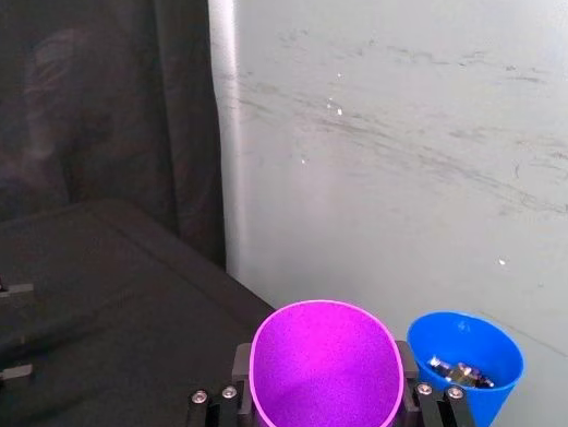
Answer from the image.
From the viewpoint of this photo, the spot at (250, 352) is 0.155 metres away.
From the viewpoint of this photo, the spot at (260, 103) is 0.906 metres away.
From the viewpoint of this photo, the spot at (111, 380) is 0.435 metres away.
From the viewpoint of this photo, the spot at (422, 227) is 0.669 metres away.
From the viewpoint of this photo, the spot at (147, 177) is 0.860 metres away.
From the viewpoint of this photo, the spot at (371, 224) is 0.750 metres away.
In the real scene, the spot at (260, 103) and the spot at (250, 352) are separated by 0.803 metres, point to point.
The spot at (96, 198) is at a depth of 0.827 metres.
